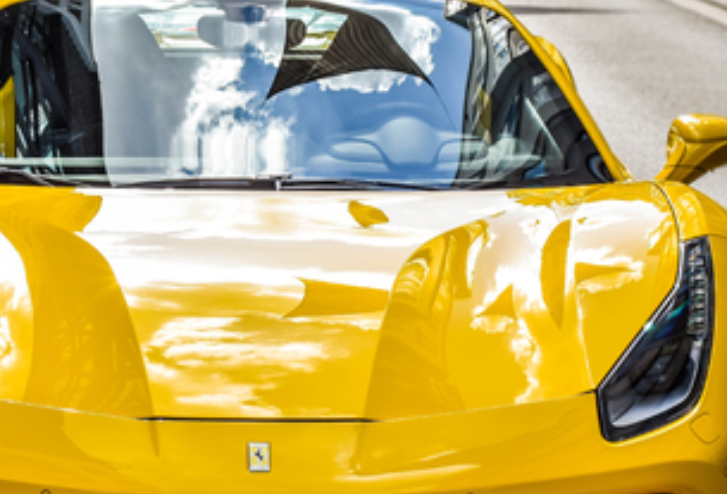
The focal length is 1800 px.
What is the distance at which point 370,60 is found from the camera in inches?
172

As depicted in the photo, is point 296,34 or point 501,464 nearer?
point 501,464

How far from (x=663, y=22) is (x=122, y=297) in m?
15.1

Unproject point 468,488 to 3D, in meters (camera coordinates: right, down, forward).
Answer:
(0.17, 0.40, 2.98)

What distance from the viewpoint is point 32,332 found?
319 centimetres

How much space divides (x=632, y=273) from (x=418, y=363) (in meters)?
0.56

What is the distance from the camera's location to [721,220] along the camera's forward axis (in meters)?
3.82

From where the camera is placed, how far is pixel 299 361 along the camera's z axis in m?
3.14

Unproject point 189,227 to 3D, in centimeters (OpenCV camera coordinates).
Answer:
(-35, -4, 360)

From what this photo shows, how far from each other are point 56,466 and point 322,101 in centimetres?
155

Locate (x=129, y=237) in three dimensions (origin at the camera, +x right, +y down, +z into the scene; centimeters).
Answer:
(-46, -2, 353)

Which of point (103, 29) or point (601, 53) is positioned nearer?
point (103, 29)

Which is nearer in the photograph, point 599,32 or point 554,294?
point 554,294

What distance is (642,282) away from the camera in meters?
3.47

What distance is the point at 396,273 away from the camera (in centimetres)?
343

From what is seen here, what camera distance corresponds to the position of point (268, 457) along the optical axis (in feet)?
9.66

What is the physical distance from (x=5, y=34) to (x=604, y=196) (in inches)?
60.8

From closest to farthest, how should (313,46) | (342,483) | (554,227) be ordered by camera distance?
(342,483) < (554,227) < (313,46)

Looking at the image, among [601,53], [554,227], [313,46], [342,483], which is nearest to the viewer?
[342,483]

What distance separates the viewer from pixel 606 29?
1696 cm

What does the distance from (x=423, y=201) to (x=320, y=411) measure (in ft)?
3.02

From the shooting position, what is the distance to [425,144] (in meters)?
4.17

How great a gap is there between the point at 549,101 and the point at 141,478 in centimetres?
178
